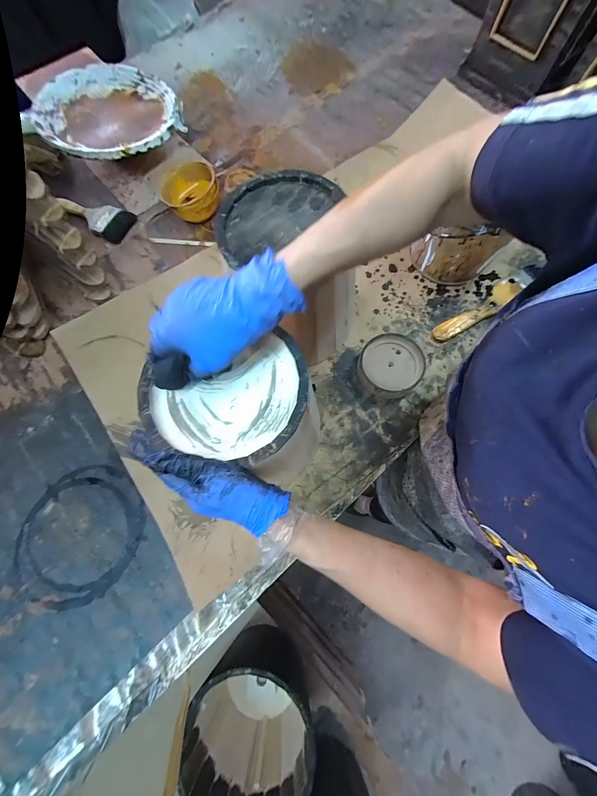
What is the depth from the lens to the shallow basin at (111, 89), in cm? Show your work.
Opposite edges: (22, 131), (177, 97)
Physical span across the line of sight: about 35.1 cm
Span in pixels = sqrt((177 - 22)^2 + (131 - 97)^2) = 159 px
Focal length: about 290 px
Depth = focal length * physical span / span in pixels = 290 * 35.1 / 159 = 64.0 cm
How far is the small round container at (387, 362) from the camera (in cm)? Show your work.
Opposite edges: (357, 366), (425, 366)
Physical span across the line of sight: about 12.1 cm
Span in pixels = 425 - 357 = 68 px
Depth = focal length * physical span / span in pixels = 290 * 12.1 / 68 = 51.6 cm
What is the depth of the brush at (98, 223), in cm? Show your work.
Opposite edges: (57, 198), (126, 235)
Physical span across the line of sight: about 16.8 cm
Span in pixels = sqrt((126 - 57)^2 + (235 - 198)^2) = 78 px
Depth = focal length * physical span / span in pixels = 290 * 16.8 / 78 = 62.5 cm
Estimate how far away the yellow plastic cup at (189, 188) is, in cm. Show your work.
Opposite edges: (194, 160), (194, 224)
Physical span across the line of sight: about 13.4 cm
Span in pixels = 224 - 160 = 64 px
Depth = focal length * physical span / span in pixels = 290 * 13.4 / 64 = 60.7 cm
